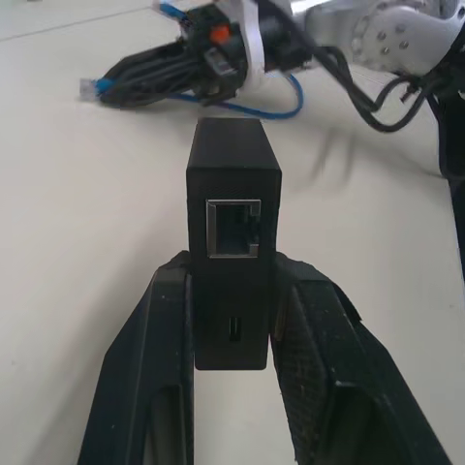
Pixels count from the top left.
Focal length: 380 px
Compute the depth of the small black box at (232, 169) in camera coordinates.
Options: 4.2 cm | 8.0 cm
8.0 cm
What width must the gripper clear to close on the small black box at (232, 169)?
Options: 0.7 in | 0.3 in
0.7 in
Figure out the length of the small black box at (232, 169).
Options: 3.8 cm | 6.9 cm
6.9 cm
